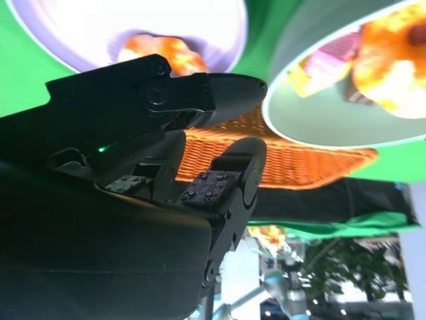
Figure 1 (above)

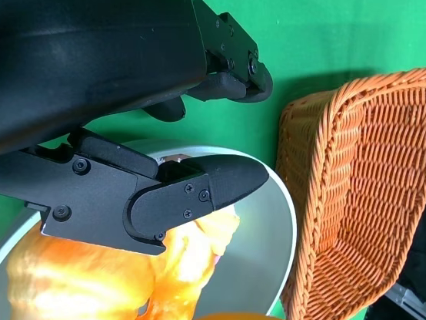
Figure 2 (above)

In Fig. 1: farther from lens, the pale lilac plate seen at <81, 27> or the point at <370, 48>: The pale lilac plate seen at <81, 27>.
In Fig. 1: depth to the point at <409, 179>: 0.70 m.
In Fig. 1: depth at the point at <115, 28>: 0.25 m.
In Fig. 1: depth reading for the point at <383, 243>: 2.90 m.
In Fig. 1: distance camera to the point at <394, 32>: 0.19 m.
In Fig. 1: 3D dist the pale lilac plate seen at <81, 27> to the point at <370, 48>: 0.26 m.
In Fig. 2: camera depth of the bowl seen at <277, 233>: 0.26 m.
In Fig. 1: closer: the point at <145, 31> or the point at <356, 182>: The point at <145, 31>.
